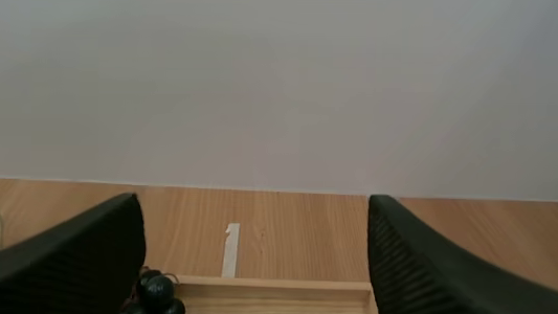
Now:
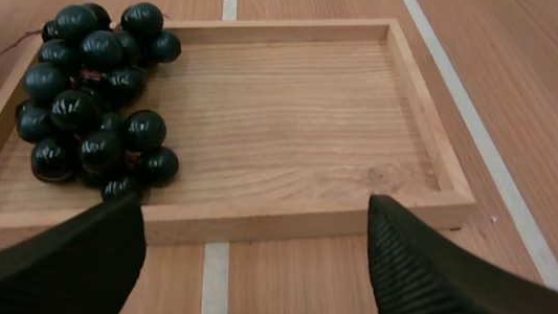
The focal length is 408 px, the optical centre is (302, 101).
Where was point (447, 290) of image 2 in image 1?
on the gripper
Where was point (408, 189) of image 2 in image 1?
out of view
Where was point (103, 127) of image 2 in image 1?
out of view
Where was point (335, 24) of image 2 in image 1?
[323, 287]
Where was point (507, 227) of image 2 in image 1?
out of view
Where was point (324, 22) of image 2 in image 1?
[312, 284]
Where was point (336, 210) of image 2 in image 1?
out of view
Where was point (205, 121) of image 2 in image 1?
out of view
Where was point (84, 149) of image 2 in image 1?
out of view
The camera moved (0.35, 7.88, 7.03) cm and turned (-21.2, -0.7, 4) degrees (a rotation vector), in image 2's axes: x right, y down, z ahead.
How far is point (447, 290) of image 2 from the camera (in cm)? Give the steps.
In image 1: it moves with the camera, so can't triangulate
Depth by eye ≈ 6.6 cm
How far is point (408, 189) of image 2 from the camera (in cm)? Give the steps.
In image 1: out of view, so can't triangulate
Depth by eye ≈ 22.2 cm
